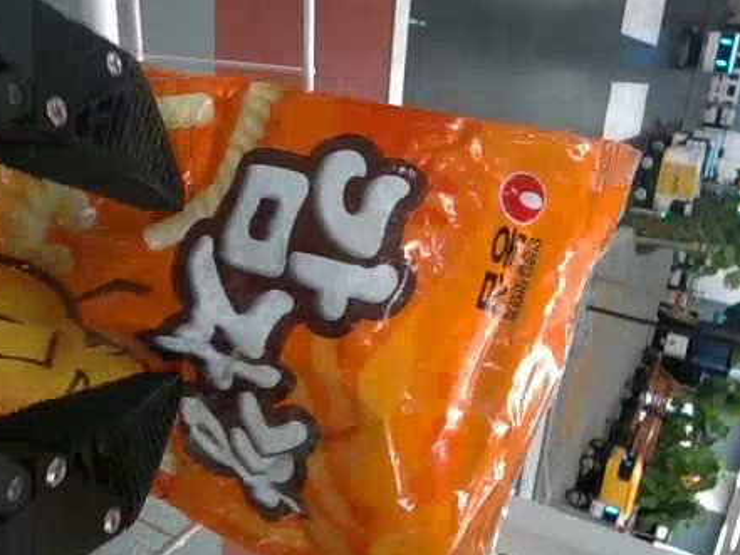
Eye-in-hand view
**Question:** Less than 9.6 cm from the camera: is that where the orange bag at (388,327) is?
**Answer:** No.

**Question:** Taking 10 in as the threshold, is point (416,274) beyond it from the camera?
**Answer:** No.

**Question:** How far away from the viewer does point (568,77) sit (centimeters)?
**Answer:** 382.6 cm.

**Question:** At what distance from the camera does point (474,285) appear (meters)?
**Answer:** 0.185 m.

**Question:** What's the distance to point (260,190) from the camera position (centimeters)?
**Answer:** 19.3 cm.

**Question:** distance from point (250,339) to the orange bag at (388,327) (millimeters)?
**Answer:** 39 mm.

